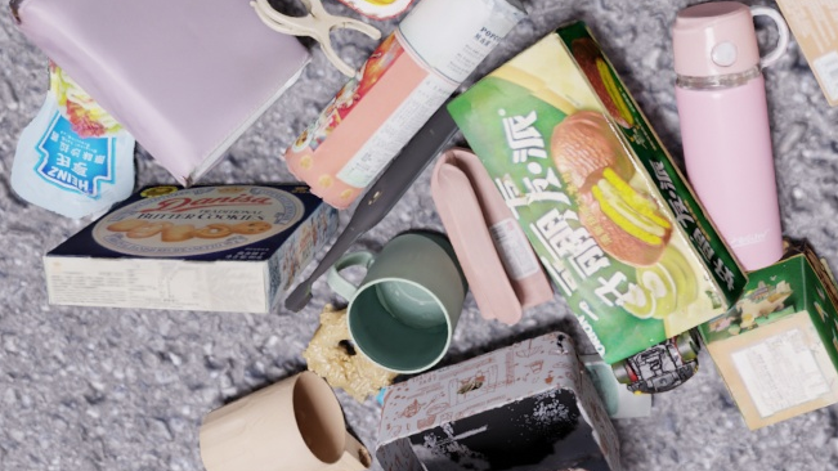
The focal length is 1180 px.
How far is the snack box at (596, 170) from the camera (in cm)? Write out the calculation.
Opposite edges: (511, 57), (685, 331)
Real size parallel to the image plane ≈ 24.6 cm
Size in pixels = √((685 − 511)² + (331 − 57)²) = 325 px
Depth = focal length × real size ÷ size in pixels = 1180 × 24.6 ÷ 325 = 89.3 cm
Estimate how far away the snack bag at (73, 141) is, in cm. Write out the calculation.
Opposite edges: (78, 86), (28, 203)
Real size parallel to the image plane ≈ 11.1 cm
Size in pixels = √((78 − 28)² + (203 − 86)²) = 127 px
Depth = focal length × real size ÷ size in pixels = 1180 × 11.1 ÷ 127 = 103.1 cm
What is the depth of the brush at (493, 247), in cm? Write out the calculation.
Opposite edges: (443, 153), (523, 313)
Real size parallel to the image plane ≈ 14.5 cm
Size in pixels = √((523 − 443)² + (313 − 153)²) = 179 px
Depth = focal length × real size ÷ size in pixels = 1180 × 14.5 ÷ 179 = 95.6 cm
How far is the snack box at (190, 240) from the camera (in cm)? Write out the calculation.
Opposite edges: (45, 253), (320, 253)
Real size parallel to the image plane ≈ 22.1 cm
Size in pixels = 320 − 45 = 275 px
Depth = focal length × real size ÷ size in pixels = 1180 × 22.1 ÷ 275 = 94.8 cm
